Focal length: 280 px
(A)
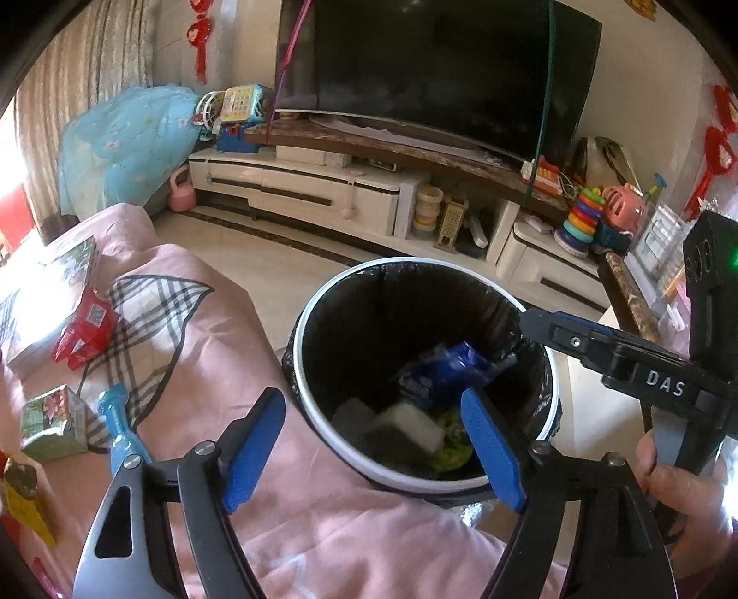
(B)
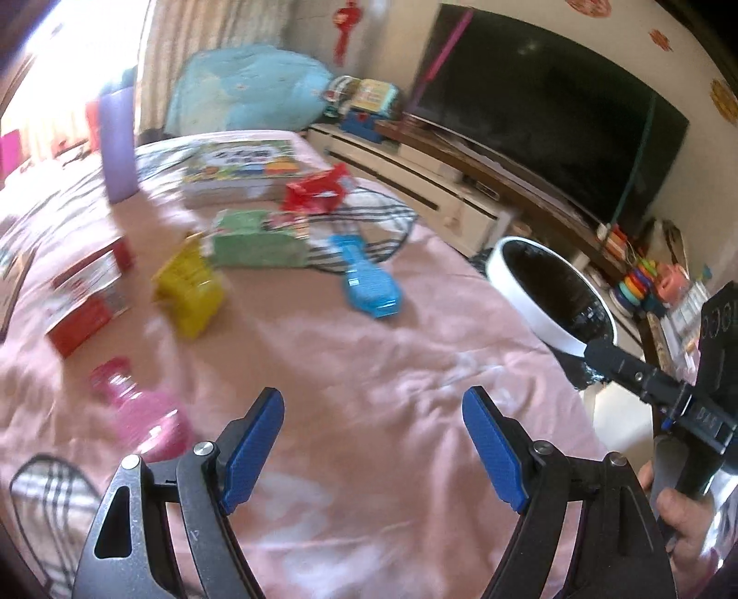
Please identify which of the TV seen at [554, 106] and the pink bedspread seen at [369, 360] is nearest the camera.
pink bedspread
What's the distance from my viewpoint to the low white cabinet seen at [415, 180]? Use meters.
1.103
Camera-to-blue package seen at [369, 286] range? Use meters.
0.231
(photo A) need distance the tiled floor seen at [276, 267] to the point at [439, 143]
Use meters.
0.729
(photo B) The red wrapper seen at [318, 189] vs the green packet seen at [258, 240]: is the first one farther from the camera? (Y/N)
Y.
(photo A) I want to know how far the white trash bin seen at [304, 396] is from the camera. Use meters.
0.154
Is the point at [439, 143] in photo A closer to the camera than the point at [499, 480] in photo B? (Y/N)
N.
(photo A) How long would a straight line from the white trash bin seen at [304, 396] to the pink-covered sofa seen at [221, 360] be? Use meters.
0.076
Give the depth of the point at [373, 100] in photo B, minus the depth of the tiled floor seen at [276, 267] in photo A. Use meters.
0.150
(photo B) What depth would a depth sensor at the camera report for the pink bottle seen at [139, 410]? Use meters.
0.116
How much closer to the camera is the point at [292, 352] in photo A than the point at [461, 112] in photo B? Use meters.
0.828
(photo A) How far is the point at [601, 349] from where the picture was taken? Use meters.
0.099
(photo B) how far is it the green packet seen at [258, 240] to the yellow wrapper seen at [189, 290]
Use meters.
0.078
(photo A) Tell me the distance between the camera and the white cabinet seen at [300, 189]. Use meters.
0.980
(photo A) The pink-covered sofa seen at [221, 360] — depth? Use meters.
0.182
